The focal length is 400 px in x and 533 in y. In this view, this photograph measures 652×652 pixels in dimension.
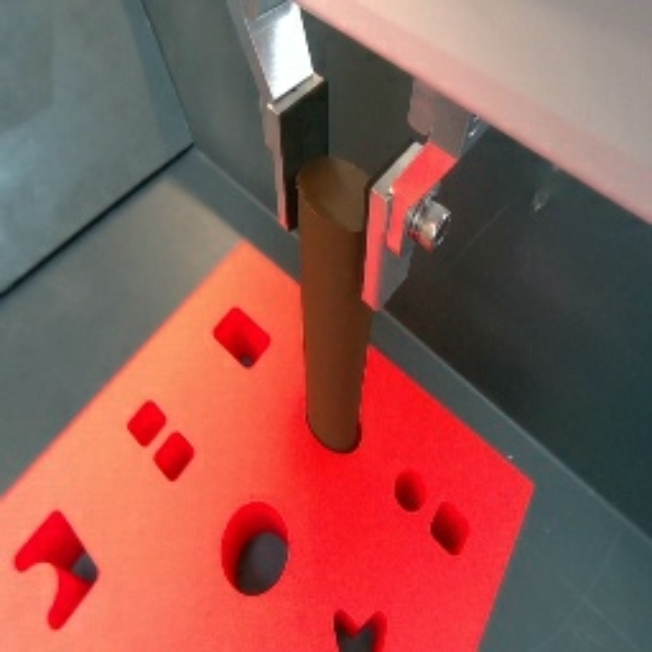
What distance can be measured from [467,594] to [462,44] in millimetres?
198

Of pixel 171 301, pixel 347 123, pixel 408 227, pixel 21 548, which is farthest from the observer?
pixel 171 301

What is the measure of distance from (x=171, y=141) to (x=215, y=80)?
0.07m

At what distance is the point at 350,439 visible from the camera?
22.8 cm

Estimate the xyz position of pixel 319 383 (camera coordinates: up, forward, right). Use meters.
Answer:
(-0.021, 0.193, 0.000)

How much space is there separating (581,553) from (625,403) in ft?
0.26

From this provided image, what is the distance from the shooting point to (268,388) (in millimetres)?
249

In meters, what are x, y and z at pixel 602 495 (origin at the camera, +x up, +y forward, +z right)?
(-0.088, 0.271, 0.195)

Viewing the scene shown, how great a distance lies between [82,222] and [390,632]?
0.36m

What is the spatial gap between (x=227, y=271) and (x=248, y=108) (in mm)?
133

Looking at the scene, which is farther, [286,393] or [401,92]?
[401,92]

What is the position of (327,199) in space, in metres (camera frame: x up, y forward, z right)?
(0.032, 0.134, 0.003)

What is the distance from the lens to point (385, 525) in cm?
21.4

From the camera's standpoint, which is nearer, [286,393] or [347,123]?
[286,393]

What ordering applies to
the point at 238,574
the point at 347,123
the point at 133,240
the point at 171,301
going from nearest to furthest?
the point at 238,574 → the point at 347,123 → the point at 171,301 → the point at 133,240

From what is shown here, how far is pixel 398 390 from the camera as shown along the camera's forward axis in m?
0.25

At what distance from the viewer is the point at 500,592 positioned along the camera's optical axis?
9.69 inches

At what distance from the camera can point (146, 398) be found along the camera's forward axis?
0.799 ft

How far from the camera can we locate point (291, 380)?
25.1 cm

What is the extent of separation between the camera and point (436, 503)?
0.723 feet

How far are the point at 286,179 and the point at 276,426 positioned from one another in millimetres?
129

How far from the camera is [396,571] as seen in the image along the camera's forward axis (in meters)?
0.20

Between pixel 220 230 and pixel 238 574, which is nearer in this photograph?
pixel 238 574
